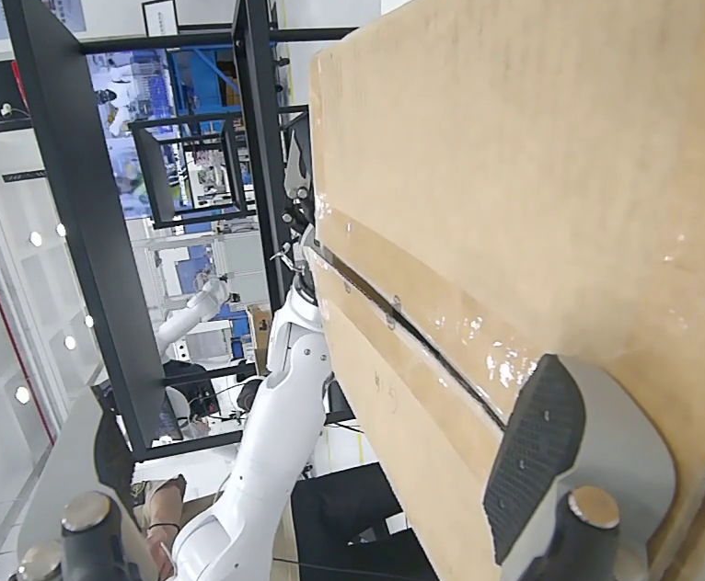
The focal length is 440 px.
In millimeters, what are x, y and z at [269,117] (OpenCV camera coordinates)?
(-139, -272, 743)

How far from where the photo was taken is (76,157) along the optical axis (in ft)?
2.438

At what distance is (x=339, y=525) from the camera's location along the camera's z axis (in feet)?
2.719

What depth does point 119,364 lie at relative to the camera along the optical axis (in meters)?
0.751

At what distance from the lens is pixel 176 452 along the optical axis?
2.651 ft

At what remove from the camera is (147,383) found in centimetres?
89.7

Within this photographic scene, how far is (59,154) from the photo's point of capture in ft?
2.213

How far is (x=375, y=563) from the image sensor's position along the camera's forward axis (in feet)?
2.534

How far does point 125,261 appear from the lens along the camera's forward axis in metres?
0.923

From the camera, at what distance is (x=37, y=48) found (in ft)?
2.128
